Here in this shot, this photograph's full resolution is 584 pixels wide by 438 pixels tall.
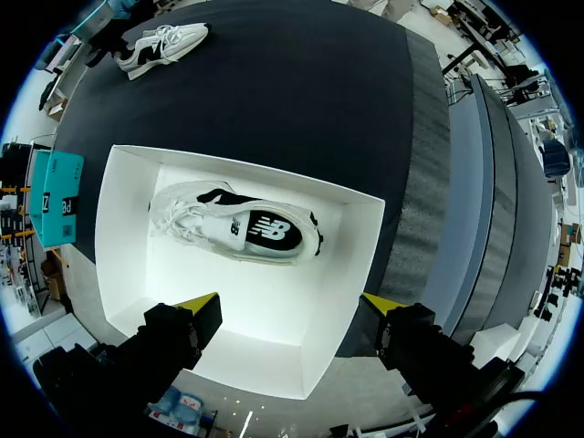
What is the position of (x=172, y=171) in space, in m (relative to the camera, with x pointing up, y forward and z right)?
(0.102, 0.315, -0.228)

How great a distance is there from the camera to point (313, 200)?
319mm

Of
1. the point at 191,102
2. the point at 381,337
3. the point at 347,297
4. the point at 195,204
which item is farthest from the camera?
the point at 191,102

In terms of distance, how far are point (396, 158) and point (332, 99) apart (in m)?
0.166

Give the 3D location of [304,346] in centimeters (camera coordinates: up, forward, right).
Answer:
(-23.7, 31.8, 2.7)

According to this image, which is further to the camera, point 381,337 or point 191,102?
point 191,102

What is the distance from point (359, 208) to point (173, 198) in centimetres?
27.0

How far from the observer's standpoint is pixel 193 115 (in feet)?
1.014

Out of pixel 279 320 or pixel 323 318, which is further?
pixel 279 320

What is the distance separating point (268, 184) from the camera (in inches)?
12.23

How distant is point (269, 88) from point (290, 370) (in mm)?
526

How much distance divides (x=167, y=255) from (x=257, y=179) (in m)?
0.240

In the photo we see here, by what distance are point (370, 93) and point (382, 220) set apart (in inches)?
10.37

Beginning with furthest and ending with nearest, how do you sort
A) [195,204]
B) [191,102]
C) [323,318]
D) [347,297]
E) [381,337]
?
1. [191,102]
2. [323,318]
3. [195,204]
4. [347,297]
5. [381,337]

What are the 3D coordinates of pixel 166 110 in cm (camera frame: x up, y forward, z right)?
(25.0, 30.7, -27.4)

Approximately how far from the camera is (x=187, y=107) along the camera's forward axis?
307mm

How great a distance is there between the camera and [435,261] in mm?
337

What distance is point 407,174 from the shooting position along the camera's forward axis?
0.319m

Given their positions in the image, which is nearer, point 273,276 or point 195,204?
point 195,204

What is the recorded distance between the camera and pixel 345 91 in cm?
30.7

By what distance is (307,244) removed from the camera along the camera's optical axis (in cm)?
23.2

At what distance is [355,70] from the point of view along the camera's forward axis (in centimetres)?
30.2

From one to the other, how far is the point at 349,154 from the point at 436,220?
9.49 inches
